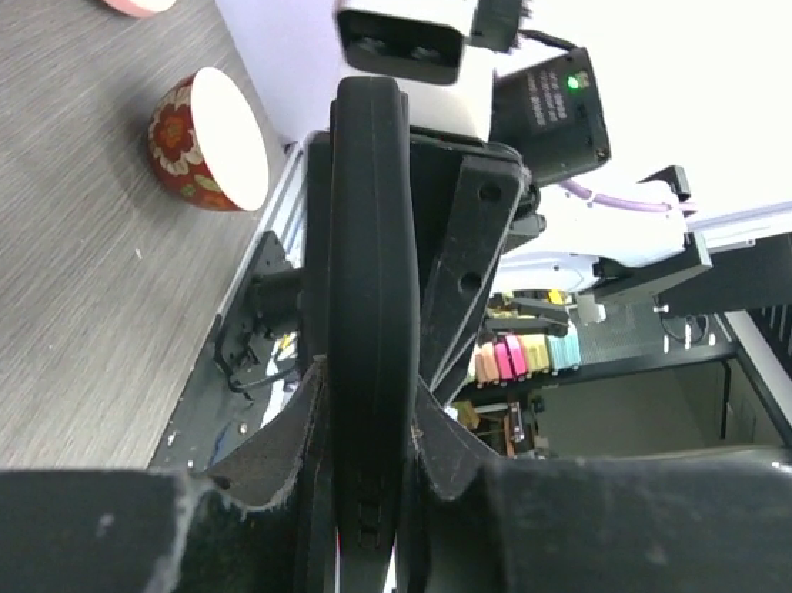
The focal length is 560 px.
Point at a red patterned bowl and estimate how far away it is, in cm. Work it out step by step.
Position in the image: (209, 154)
Edges: (208, 67), (208, 208)
Size in pixels = 208 - 67 = 141 px
True size ≈ 11.0 cm
Depth = focal length * true size / size in pixels = 560 * 11.0 / 141 = 43.7 cm
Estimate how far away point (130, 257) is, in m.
0.41
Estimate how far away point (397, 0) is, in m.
0.17
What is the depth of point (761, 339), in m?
4.43
